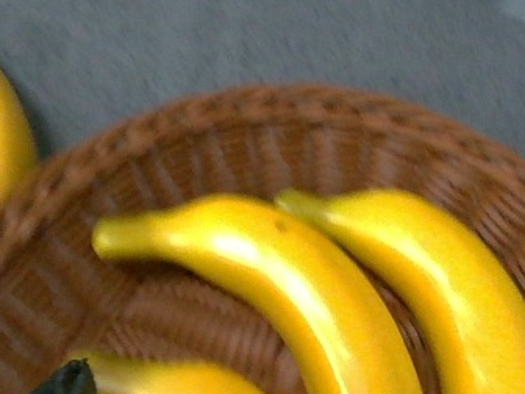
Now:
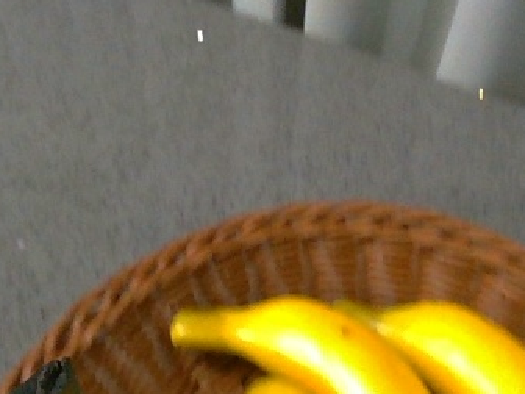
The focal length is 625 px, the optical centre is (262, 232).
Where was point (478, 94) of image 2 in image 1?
out of view
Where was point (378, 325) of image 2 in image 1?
[328, 214]
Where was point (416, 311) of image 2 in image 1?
[365, 200]
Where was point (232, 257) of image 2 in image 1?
[177, 143]
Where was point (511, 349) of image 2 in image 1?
[459, 234]
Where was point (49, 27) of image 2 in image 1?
out of view
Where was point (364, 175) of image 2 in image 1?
[303, 62]
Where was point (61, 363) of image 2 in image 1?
on the gripper
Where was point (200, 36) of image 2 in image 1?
out of view
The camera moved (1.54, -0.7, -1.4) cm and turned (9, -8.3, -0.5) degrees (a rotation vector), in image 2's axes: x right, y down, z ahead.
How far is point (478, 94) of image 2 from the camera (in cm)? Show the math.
Match in image 1: out of view, so can't triangulate
Depth ≈ 45.1 cm
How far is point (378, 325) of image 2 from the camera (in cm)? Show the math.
Match in image 1: (328, 214)
Lens distortion: small
Without the rotation = (328, 214) rotated by (-9, 8.3, 0.5) degrees = (422, 315)
Disparity in x = 422 − 378 = 44 px
Pixels from centre = 422 − 262 = 160 px
Depth = (focal length × move right − pixels from centre × move ahead) ÷ disparity = (625 × 1.54 − 160 × (-1.4)) ÷ 44 = (962.5 − (-224)) ÷ 44 = 1186.5 ÷ 44 = 27.0 cm
